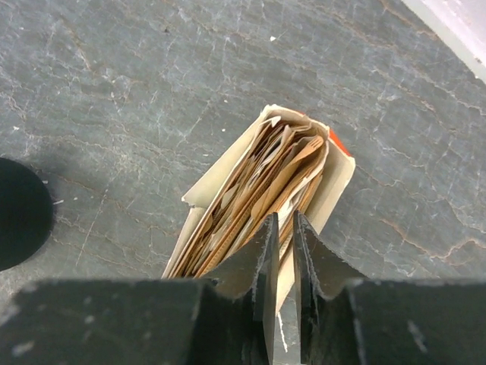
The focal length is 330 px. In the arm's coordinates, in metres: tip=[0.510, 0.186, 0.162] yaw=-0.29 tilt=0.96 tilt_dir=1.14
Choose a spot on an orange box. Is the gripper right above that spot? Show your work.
Orange box: at (272, 183)
Spot straight below the gripper: (278, 218)
Offset right in the picture ≈ -0.003 m
Offset up in the picture ≈ 0.018 m
Picture right, in the arm's axes = (cos(yaw), sin(yaw)) = (cos(-0.29), sin(-0.29)) = (0.958, -0.286)
Picture up, in the arm's axes = (-sin(yaw), cos(yaw)) = (0.286, 0.958)
Move = offset right · picture right + offset up · picture up = -0.003 · (0.958, -0.286) + 0.018 · (0.286, 0.958) = (0.002, 0.018) m
Goal = tip + move = (0.510, 0.186) + (0.002, 0.018) = (0.512, 0.204) m
Distance to move = √(0.002² + 0.018²) = 0.018 m
Lined up (within 0.02 m)? 0.018 < 0.02, so yes
